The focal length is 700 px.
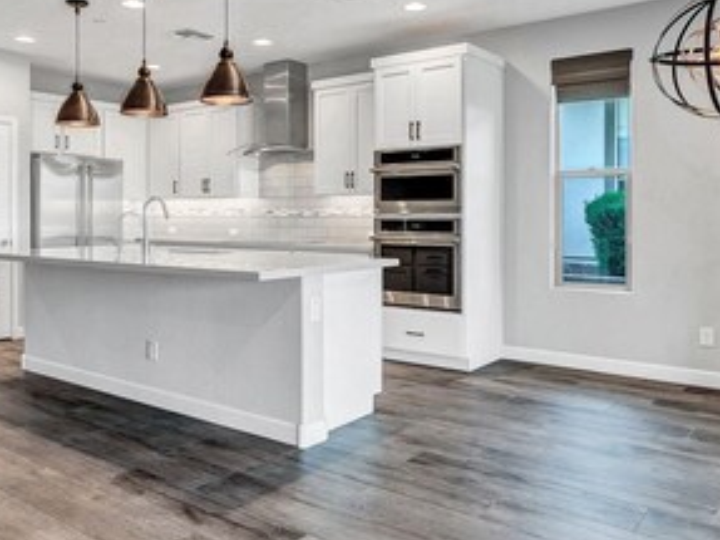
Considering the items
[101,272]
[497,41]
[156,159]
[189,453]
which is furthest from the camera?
[156,159]

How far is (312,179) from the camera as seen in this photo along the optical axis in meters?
6.97

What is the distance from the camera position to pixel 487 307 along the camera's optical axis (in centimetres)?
566

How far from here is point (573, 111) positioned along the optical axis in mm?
5533

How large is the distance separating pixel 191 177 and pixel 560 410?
4.81 m

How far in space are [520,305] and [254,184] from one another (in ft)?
10.1

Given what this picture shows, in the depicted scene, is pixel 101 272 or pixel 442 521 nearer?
pixel 442 521

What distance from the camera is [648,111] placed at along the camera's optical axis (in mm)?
5115

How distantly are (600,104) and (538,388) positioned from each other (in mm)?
2209

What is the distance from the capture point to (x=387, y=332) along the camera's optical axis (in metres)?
5.83

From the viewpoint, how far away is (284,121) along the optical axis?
669 cm

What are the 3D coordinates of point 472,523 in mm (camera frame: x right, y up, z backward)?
(433, -981, -2858)

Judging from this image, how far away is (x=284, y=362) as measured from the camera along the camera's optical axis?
3.70m

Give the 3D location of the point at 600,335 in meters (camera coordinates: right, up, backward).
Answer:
(1.80, -0.47, -5.44)

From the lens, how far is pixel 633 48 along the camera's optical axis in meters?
5.11

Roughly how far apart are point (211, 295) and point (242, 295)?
9.3 inches

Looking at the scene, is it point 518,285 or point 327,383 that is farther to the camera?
point 518,285

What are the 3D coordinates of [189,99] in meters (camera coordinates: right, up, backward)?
(-2.01, 2.01, -7.98)

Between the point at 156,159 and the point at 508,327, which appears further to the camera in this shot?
the point at 156,159

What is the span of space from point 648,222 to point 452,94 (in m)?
1.70

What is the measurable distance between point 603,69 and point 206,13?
3.01 metres

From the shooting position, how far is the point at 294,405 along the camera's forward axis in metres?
3.69

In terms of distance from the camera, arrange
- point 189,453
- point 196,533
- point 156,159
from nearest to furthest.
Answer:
point 196,533 → point 189,453 → point 156,159
